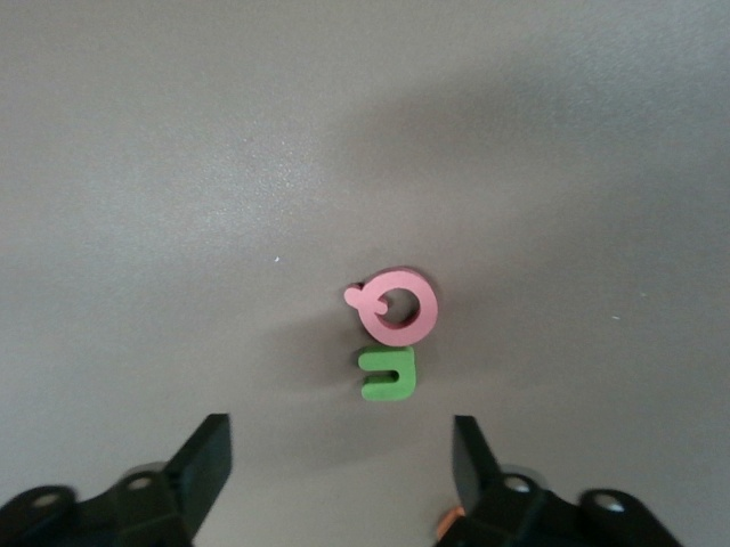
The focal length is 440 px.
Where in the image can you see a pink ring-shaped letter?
[396, 307]

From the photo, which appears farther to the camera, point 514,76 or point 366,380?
point 366,380

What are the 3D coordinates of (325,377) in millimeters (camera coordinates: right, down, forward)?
(-20, 45, 201)

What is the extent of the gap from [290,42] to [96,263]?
0.414 feet

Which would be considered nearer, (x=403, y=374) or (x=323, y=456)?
(x=403, y=374)

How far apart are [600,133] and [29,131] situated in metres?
0.229

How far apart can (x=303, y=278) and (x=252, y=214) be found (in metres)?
0.034

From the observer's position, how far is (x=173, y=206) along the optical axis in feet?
0.609

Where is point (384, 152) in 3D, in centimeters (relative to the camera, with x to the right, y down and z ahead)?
(0.6, -5.0, 17.4)

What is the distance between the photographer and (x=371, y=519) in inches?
8.63

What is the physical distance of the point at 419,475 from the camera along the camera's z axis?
0.211m

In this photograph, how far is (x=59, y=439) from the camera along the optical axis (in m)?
0.219

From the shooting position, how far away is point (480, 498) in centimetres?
10.3

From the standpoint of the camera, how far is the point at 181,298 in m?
0.196

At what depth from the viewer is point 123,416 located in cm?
21.4

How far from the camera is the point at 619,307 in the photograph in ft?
0.602

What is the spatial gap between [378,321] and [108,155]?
131 mm

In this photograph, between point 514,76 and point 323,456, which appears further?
point 323,456
